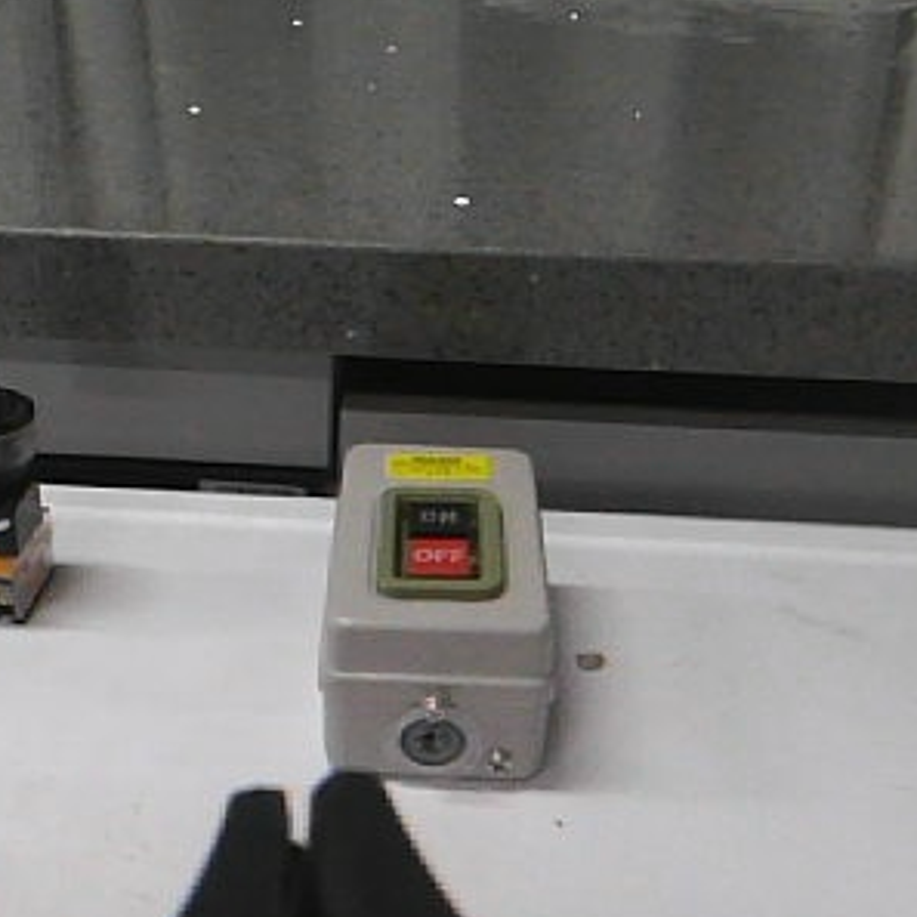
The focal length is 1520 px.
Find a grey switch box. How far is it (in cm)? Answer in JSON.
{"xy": [436, 665], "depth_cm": 38.0}
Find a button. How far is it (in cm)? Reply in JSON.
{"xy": [436, 557], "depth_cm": 39.9}
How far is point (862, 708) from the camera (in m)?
0.43
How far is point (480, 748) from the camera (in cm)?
39.1
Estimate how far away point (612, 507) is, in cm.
53.6
